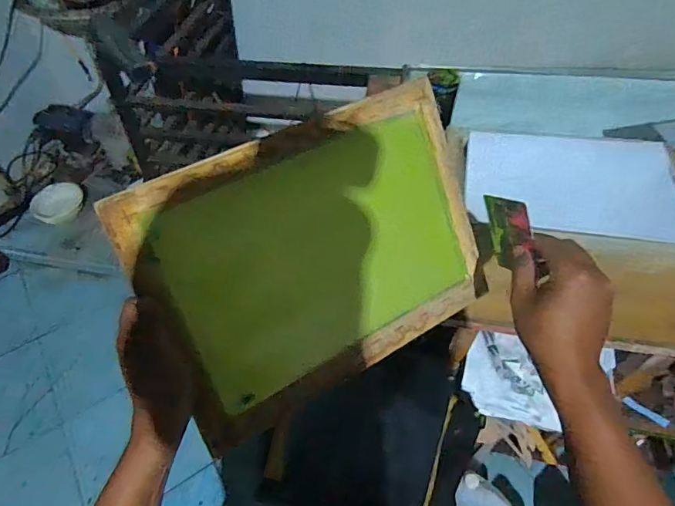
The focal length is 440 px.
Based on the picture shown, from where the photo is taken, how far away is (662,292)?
79.8 cm

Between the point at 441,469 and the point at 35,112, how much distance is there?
7.102ft

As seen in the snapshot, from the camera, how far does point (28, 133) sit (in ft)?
6.398

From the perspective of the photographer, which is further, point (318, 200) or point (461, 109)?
point (461, 109)

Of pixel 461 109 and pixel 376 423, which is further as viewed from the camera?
pixel 376 423

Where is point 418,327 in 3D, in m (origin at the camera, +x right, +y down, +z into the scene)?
(0.087, 0.082, 0.494)

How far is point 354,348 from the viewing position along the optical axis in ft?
1.513

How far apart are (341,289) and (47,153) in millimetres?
2205

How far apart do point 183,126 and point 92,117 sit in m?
0.807

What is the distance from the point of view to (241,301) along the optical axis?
0.413 meters

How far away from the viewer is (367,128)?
449mm

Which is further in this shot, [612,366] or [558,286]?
[612,366]

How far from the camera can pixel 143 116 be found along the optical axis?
51.25 inches

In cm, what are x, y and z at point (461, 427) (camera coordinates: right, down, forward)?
(32.4, 46.1, 120.4)

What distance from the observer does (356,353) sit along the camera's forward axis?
46.3 centimetres

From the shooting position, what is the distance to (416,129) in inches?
18.63

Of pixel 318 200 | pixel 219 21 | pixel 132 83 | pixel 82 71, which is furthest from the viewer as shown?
pixel 82 71

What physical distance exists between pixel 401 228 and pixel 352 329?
11.9 cm

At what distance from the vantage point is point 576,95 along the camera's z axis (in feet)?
3.306

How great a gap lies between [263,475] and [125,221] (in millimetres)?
1177

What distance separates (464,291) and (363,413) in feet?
2.956

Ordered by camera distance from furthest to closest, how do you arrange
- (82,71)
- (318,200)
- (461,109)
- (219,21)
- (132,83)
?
1. (82,71)
2. (219,21)
3. (132,83)
4. (461,109)
5. (318,200)

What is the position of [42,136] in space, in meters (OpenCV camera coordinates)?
(-1.420, -0.562, 1.999)
